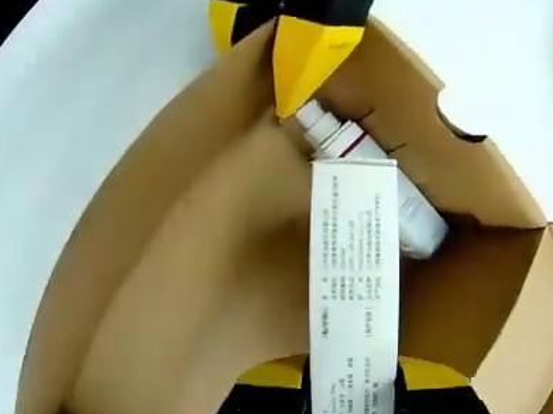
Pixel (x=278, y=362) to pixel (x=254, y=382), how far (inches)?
Close to 0.6 inches.
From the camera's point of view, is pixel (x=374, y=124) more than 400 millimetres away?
No
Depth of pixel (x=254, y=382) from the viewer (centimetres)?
Roughly 8.6 centimetres.
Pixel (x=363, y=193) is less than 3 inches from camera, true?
No
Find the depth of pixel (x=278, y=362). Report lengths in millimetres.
About 100 millimetres from the camera.
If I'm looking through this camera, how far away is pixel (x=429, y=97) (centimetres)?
Looks like 10.7 centimetres.
